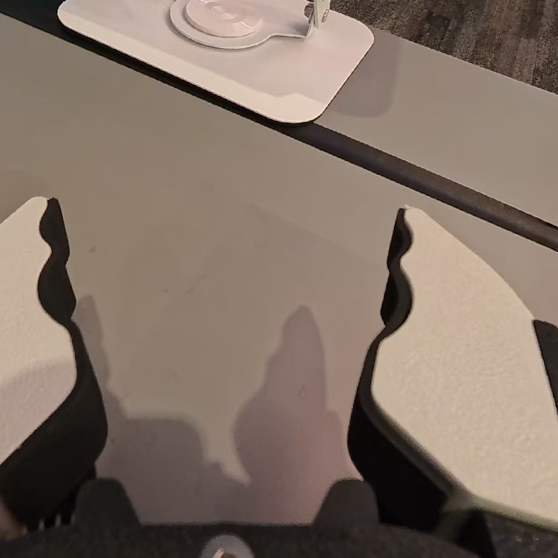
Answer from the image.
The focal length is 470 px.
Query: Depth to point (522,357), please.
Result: It's 8 centimeters away.
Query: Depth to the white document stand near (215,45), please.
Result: It's 34 centimeters away.
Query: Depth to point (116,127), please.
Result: It's 29 centimeters away.
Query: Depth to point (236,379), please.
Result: It's 22 centimeters away.
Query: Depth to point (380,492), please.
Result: It's 8 centimeters away.
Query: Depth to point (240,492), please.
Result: It's 19 centimeters away.
